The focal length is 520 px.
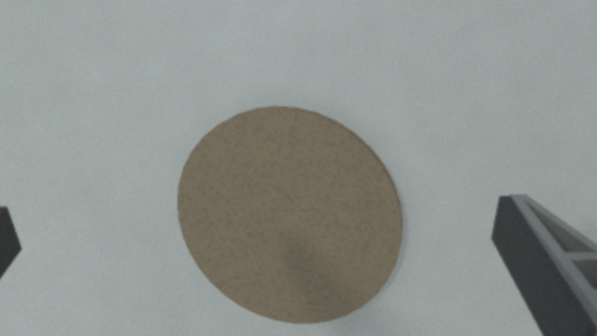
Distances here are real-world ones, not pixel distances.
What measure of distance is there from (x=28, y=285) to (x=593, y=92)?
0.794ft

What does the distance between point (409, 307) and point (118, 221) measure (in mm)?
121

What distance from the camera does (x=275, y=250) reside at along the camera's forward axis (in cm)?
19.4

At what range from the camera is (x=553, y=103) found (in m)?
0.155

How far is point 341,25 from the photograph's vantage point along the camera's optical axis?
164 mm

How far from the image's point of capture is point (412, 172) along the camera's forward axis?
17.4 centimetres

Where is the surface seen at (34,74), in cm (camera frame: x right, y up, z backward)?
(-10.4, 3.7, -20.2)

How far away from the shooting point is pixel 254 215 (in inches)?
7.54

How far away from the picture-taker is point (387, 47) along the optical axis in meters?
0.163

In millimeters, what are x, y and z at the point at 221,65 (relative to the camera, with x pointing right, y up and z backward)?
(-27, 36, -180)

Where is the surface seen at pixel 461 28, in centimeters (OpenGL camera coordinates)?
(4.9, 4.3, -15.5)

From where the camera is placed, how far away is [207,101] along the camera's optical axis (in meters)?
0.186

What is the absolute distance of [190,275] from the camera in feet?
0.701

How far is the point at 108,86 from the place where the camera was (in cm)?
19.5
